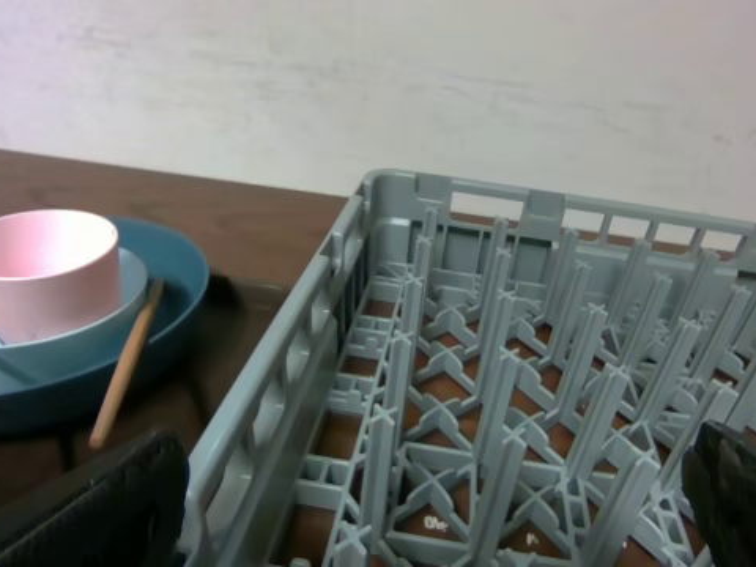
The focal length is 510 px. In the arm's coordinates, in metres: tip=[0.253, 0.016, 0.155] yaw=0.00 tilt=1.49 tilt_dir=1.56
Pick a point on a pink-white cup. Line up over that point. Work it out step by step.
Pink-white cup: at (35, 260)
Where the gripper would land: below the picture
Error right in the picture ≈ -0.227 m
Error up in the picture ≈ 0.197 m
Picture right, in the arm's axes = (cos(yaw), sin(yaw)) = (cos(0.00), sin(0.00)) = (1.000, 0.000)
Picture up, in the arm's axes = (-sin(yaw), cos(yaw)) = (0.000, 1.000)
Move = error right × picture right + error up × picture up = -0.227 × (1.000, 0.000) + 0.197 × (0.000, 1.000) = (-0.227, 0.197) m
Target = tip + move = (0.253, 0.016) + (-0.227, 0.197) = (0.026, 0.213) m
Distance to move = √((-0.227)² + 0.197²) = 0.301 m
Lined up to begin with (within 0.02 m)? 0.301 ≥ 0.02, so no
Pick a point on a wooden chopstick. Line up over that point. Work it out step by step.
Wooden chopstick: at (140, 329)
Where the gripper would land: below the picture
Error right in the picture ≈ -0.154 m
Error up in the picture ≈ 0.167 m
Picture right, in the arm's axes = (cos(yaw), sin(yaw)) = (cos(0.00), sin(0.00)) = (1.000, 0.000)
Picture up, in the arm's axes = (-sin(yaw), cos(yaw)) = (0.000, 1.000)
Move = error right × picture right + error up × picture up = -0.154 × (1.000, 0.000) + 0.167 × (0.000, 1.000) = (-0.154, 0.167) m
Target = tip + move = (0.253, 0.016) + (-0.154, 0.167) = (0.099, 0.183) m
Distance to move = √((-0.154)² + 0.167²) = 0.227 m
Lined up to begin with (within 0.02 m)? 0.227 ≥ 0.02, so no
